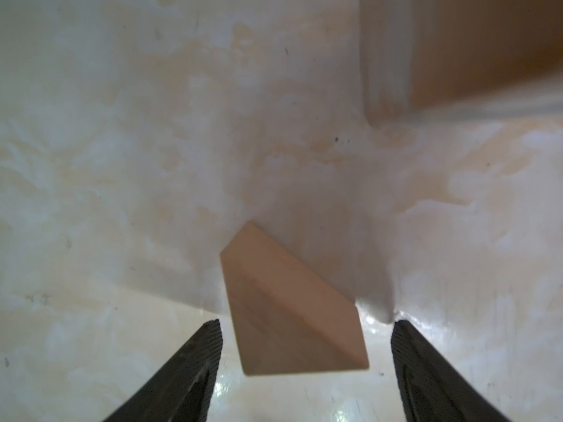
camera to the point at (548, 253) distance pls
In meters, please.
approx. 0.084 meters
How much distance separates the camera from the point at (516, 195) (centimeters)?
approx. 8.0 centimeters
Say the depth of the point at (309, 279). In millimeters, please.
approx. 92 millimeters
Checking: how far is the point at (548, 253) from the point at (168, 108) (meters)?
approx. 0.156 meters
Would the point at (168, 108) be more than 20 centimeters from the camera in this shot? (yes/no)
no
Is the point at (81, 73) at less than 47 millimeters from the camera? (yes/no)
no
